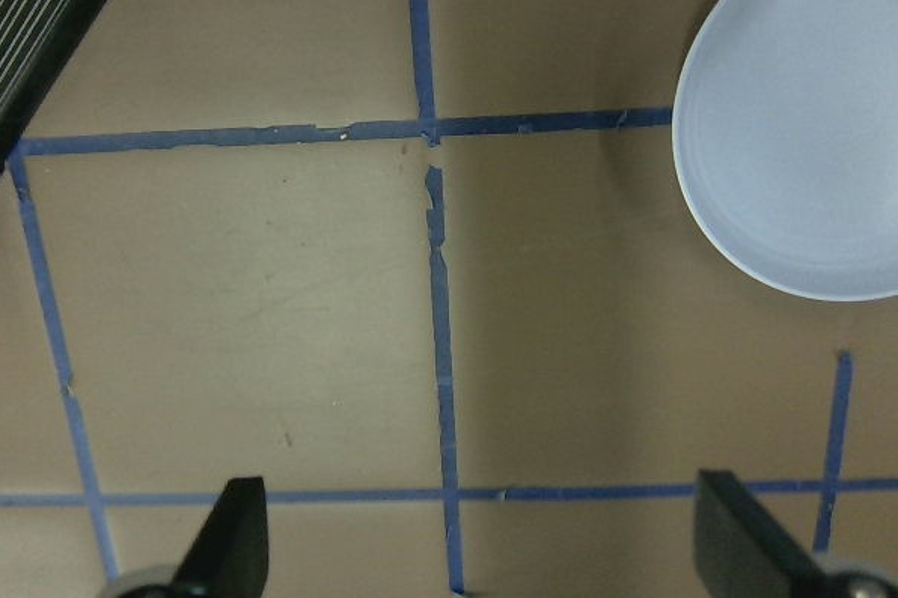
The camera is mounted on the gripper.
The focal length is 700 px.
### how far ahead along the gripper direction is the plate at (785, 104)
roughly 226 millimetres

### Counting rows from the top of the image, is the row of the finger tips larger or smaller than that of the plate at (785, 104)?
larger

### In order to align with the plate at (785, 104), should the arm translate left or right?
right

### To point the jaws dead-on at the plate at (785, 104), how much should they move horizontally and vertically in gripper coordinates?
180 millimetres right, then 104 millimetres up

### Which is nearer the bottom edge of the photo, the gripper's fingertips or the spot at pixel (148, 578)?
the spot at pixel (148, 578)

